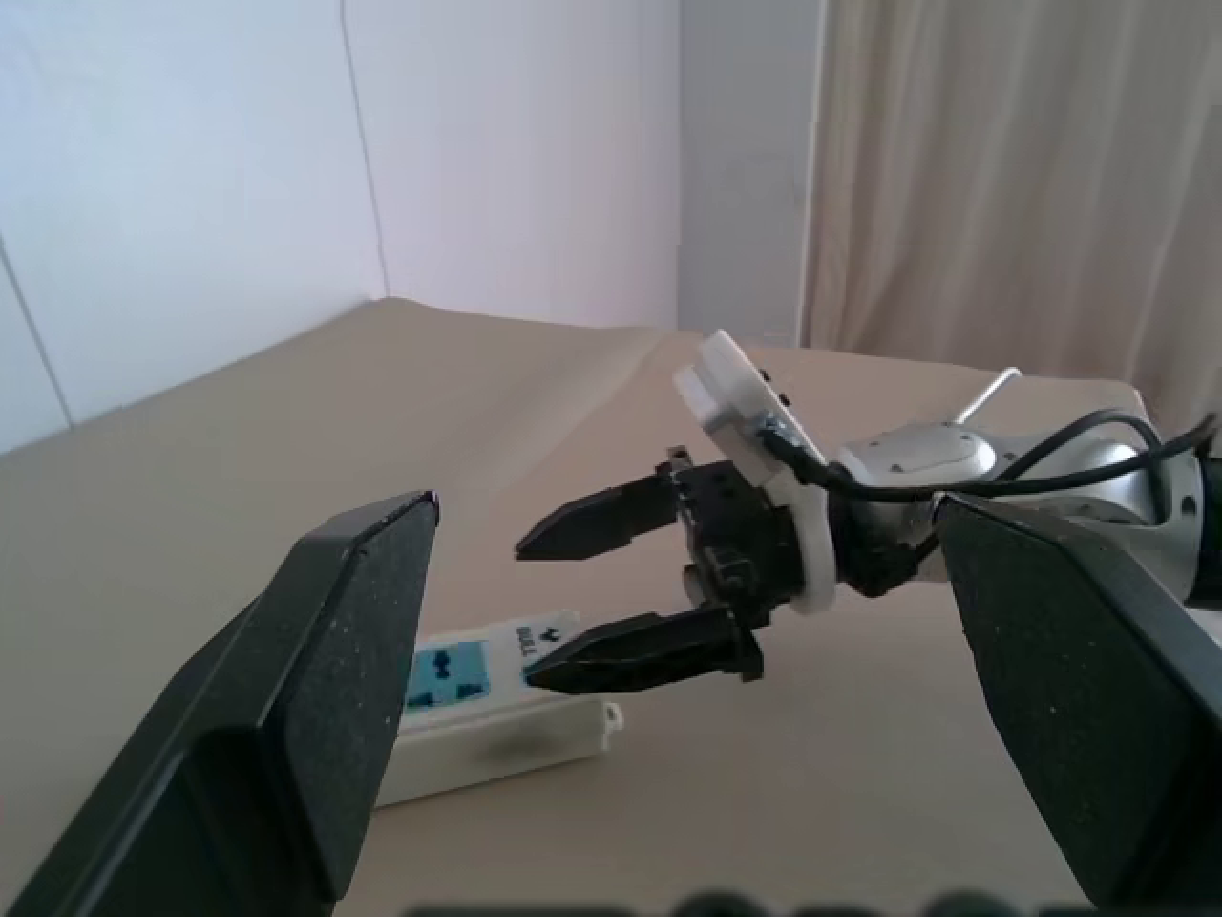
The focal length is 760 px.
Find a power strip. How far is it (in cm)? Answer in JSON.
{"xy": [478, 725], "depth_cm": 30.5}
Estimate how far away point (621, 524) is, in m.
0.331
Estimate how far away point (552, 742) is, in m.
0.313
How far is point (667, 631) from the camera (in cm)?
27.5
